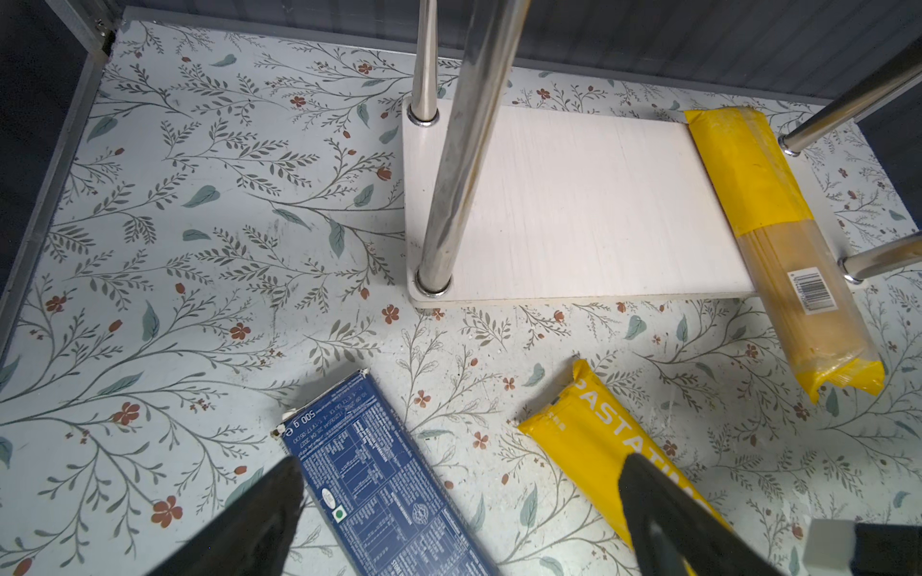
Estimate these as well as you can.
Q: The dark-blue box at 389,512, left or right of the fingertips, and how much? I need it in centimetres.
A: left by 5.0 centimetres
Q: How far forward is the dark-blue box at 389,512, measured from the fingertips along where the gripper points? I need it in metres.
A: 0.080 metres
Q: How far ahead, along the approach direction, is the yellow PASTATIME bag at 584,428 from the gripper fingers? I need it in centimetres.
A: 13.7 centimetres
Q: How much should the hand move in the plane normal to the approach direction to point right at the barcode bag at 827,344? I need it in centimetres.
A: right by 32.2 centimetres, down by 8.0 centimetres
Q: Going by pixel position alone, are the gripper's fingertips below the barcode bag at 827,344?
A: yes
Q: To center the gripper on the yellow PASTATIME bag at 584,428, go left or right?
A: right
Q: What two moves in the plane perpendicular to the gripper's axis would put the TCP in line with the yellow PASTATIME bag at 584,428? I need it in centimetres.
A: right by 10.9 centimetres, down by 14.1 centimetres
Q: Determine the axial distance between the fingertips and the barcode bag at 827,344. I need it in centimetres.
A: 16.6 centimetres
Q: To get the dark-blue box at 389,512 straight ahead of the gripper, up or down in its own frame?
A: down
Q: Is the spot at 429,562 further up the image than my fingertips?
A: no
